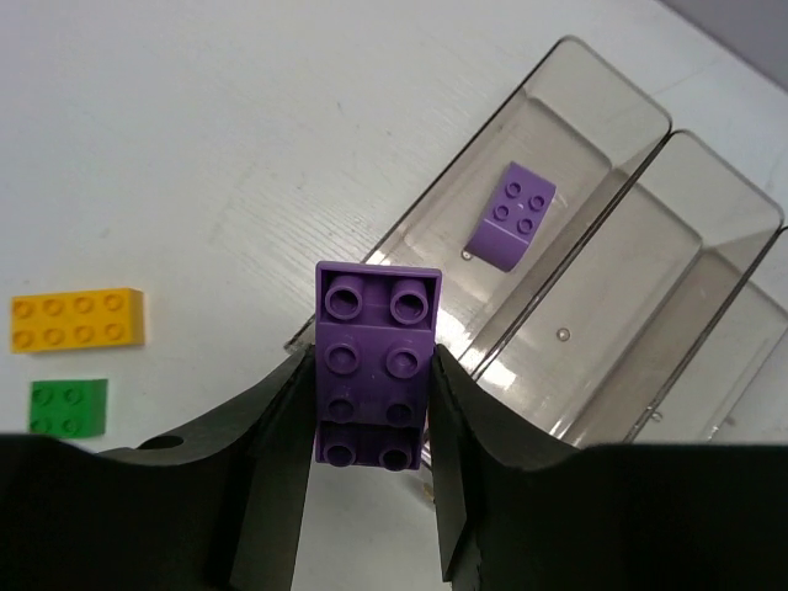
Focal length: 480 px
- If a bug swapped left and right in a detector, which object would it wrongly call the right one, the purple lego seen at (515, 209) or the studs-up brick seen at (105, 317)?
= the studs-up brick
- If a robot asked for the rightmost of the purple lego seen at (515, 209) and the studs-up brick seen at (105, 317) picked the purple lego seen at (515, 209), did it make a mistake?
= no
- Suppose the green brick seen at (67, 409) gets bumped leftward in the photo. Does that move it toward the centre?
= no
- If I crop the image to keep only what lies right of the gripper, will the green brick seen at (67, 409) still be in the crop?
= no
